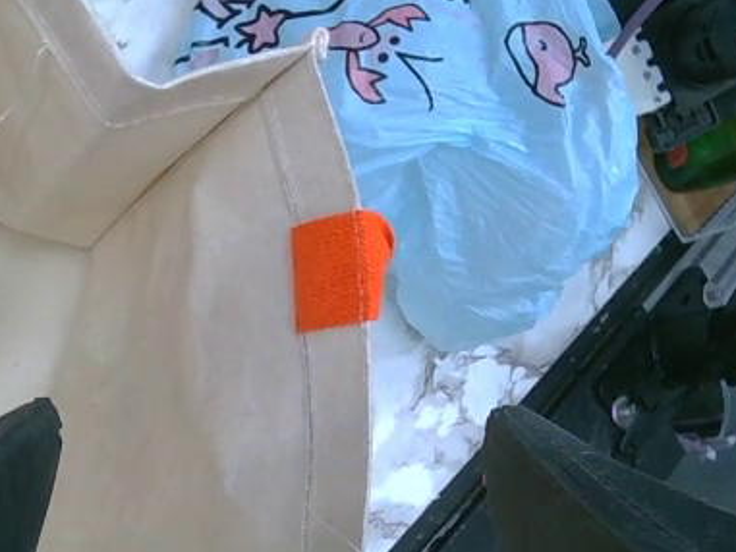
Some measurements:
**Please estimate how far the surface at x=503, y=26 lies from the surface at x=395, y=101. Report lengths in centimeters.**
8.8

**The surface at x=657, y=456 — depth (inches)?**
26.7

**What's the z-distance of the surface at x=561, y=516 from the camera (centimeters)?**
10.5

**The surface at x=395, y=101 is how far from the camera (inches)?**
15.3

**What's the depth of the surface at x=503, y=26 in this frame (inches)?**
16.9

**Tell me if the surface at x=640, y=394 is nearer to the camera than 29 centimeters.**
No

